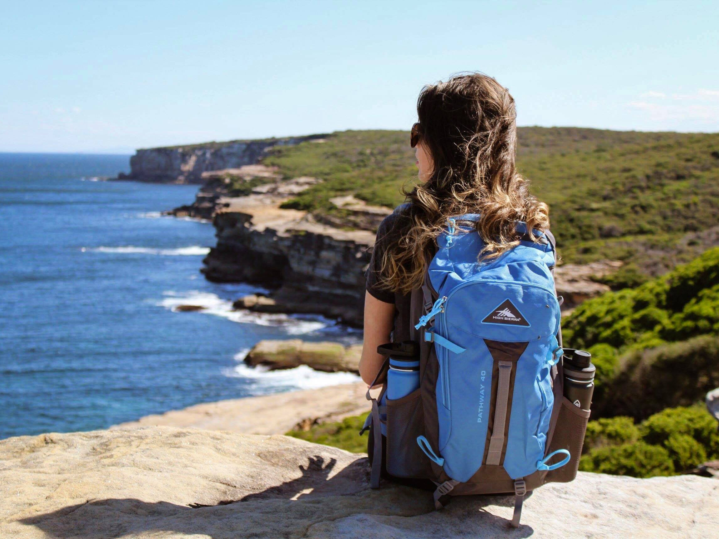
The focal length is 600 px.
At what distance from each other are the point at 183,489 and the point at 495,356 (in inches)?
74.4

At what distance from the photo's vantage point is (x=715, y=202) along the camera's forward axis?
1141 inches

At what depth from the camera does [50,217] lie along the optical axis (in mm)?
73757

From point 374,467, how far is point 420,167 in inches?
58.2

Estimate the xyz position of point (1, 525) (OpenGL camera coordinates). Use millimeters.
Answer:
(-1571, -1126, -2638)

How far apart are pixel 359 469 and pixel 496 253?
1.71 m

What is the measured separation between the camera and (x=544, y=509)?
2.79 meters

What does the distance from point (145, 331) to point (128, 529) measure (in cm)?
2832

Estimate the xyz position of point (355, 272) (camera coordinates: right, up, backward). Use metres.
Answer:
(-0.19, -0.18, -32.47)

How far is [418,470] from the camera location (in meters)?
2.71

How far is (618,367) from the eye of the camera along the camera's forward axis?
30.9 feet

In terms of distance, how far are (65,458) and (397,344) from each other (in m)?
2.43

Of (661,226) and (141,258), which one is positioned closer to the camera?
(661,226)

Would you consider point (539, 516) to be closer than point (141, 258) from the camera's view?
Yes

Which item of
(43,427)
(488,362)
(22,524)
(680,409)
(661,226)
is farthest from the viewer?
(661,226)

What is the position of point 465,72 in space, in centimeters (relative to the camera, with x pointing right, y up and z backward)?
(48, 89, -267)

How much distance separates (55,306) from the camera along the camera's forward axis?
33823 millimetres

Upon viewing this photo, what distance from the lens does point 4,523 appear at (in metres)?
2.66

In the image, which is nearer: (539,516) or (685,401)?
(539,516)

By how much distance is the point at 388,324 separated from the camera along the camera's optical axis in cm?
276

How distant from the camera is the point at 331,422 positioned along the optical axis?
52.5ft

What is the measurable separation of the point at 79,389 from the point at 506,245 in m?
23.2

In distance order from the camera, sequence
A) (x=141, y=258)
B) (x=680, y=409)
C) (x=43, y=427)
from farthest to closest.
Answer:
(x=141, y=258) > (x=43, y=427) > (x=680, y=409)
